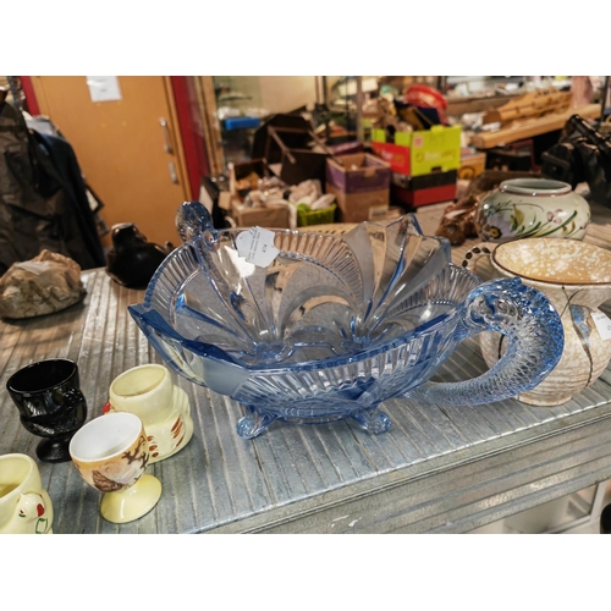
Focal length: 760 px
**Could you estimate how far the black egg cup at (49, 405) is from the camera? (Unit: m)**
0.504 m.

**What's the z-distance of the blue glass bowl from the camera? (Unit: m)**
0.611 m.

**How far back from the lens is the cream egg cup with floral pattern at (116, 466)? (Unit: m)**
0.459 m.

